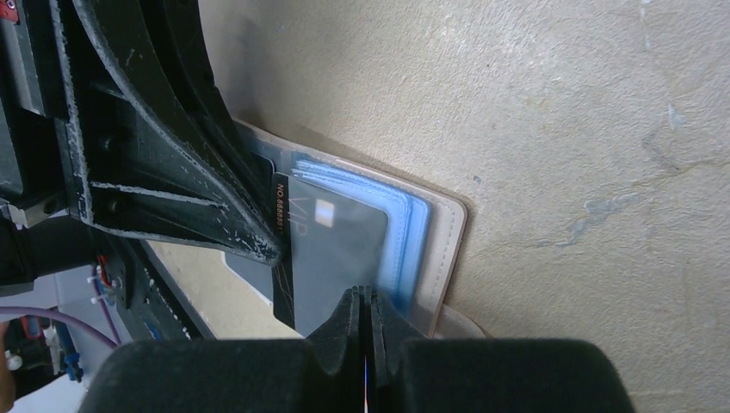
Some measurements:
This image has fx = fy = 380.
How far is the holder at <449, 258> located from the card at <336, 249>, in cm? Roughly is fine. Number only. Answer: 5
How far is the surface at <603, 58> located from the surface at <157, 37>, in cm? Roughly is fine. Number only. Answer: 15
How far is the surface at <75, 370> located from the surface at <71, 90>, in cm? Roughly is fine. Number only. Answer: 84
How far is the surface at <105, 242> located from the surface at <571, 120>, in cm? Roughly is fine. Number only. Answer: 47
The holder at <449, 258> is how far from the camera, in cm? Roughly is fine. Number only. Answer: 13
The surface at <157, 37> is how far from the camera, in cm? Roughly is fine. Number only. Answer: 14
